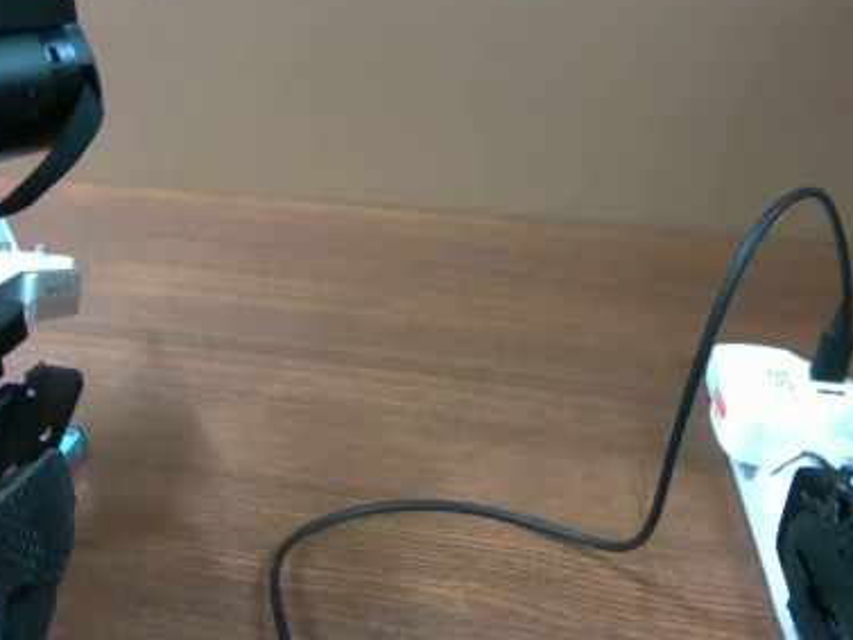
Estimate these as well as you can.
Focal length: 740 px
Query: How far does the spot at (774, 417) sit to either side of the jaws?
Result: right by 0.154 metres
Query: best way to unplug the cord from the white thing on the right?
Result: Grip the plug body and pull it straight out rather than tugging on the cord.
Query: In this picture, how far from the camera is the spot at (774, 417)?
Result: 0.328 metres
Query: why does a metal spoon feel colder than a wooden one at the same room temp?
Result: Metal conducts heat away from your hand faster than wood does.
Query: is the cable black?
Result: Yes, it's black.
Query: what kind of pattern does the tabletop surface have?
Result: It has a brown wood grain with streaks running mostly side to side.
